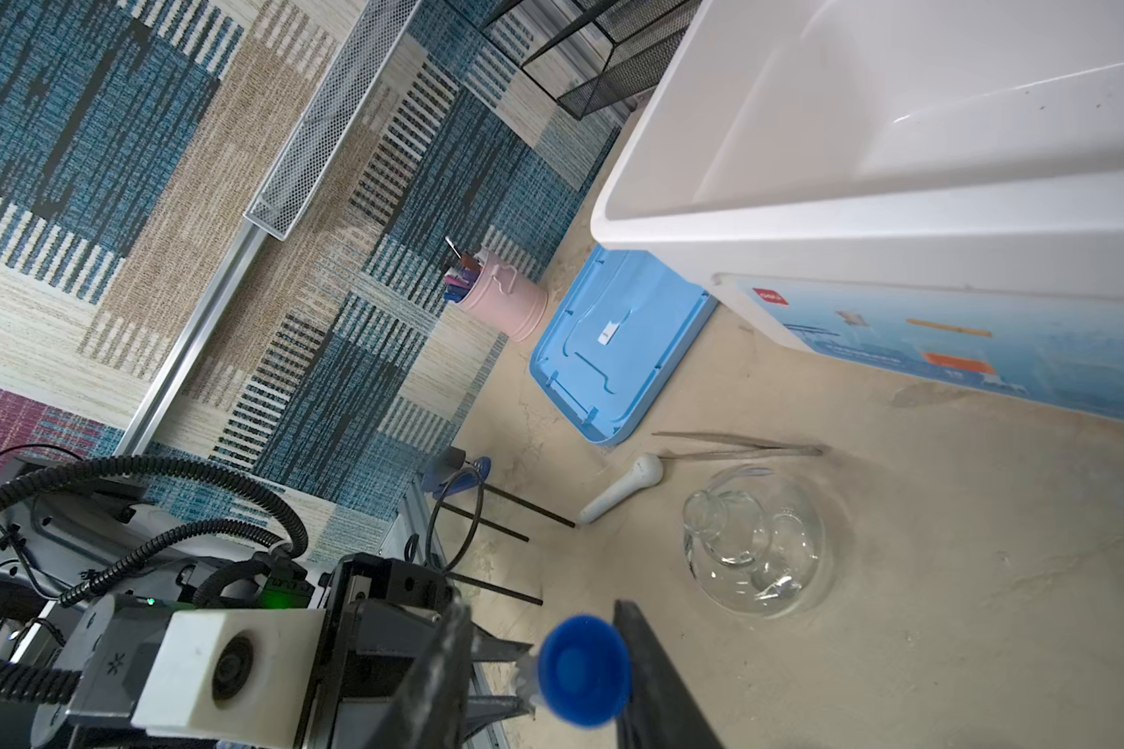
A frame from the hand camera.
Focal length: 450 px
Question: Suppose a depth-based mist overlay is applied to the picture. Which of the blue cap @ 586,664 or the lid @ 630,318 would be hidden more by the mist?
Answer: the lid

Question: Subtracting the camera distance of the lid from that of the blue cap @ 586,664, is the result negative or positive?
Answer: negative

